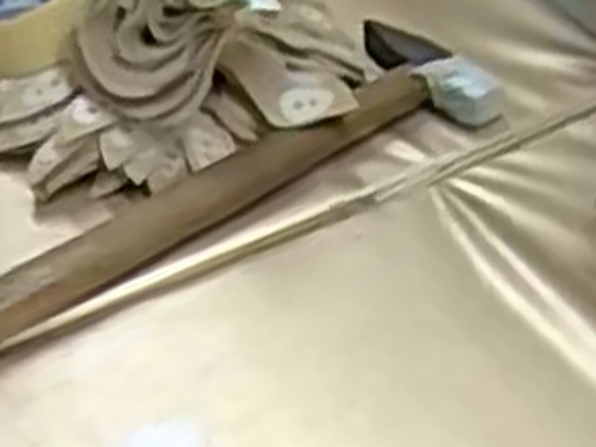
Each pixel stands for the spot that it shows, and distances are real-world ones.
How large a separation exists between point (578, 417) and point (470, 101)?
0.176m

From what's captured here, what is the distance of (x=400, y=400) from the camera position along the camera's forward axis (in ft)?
1.678

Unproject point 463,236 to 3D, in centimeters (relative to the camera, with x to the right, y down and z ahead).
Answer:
(6.9, 0.5, 58.1)

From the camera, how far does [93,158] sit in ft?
1.962

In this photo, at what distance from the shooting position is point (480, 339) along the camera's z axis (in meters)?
0.533

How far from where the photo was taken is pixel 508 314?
545 millimetres

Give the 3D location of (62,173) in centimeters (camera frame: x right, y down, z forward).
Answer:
(-9.6, -2.0, 59.8)

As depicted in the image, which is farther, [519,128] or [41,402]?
[519,128]

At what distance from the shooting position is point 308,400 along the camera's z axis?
0.518 metres

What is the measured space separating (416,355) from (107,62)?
0.600ft

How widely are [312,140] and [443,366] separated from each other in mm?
127

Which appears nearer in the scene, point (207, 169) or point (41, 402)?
point (41, 402)

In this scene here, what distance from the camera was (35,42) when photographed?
2.039 feet

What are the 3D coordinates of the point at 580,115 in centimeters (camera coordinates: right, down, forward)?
(12.9, -5.0, 63.7)

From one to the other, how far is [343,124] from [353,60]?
2.43 inches

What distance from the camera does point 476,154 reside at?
24.36 inches

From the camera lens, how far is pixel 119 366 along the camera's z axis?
0.541m

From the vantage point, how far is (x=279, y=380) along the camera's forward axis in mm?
528

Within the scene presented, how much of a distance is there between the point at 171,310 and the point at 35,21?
0.476 feet

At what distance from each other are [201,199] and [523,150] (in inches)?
5.80
